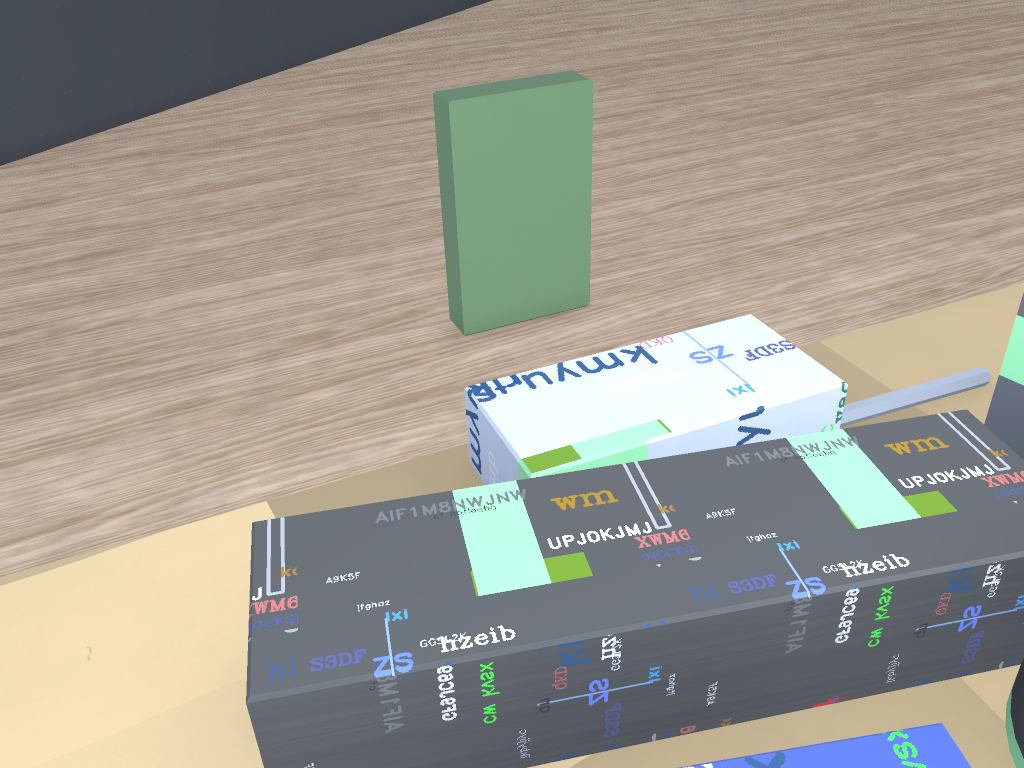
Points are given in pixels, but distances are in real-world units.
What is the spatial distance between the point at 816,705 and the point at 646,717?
38mm

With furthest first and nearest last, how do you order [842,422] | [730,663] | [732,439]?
[842,422]
[732,439]
[730,663]

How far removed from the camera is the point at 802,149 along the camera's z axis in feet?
8.15

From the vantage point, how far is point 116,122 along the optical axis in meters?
2.84

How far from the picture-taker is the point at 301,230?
6.976ft

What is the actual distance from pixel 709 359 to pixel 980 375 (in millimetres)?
96

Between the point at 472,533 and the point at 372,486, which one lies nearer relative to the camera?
the point at 472,533

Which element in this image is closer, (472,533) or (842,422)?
(472,533)

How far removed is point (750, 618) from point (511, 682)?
46 millimetres

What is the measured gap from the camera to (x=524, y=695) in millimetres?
173

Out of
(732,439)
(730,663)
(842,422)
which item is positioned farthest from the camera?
(842,422)

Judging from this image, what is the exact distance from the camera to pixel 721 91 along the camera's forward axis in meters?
2.97

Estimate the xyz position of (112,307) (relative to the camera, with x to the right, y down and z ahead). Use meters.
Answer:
(-0.786, -0.150, 1.832)

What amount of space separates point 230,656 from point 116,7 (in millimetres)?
2989

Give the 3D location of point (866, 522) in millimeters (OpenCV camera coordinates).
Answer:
(73, 29, 192)

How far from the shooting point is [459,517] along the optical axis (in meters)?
0.20

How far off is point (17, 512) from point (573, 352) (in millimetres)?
898

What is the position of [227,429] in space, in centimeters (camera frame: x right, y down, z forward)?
(-44.8, 7.2, 146.8)

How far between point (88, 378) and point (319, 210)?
2.574 ft

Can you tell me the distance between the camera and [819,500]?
0.20 meters

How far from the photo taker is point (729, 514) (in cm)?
19.5

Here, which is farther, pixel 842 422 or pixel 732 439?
pixel 842 422

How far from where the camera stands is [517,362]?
5.289ft
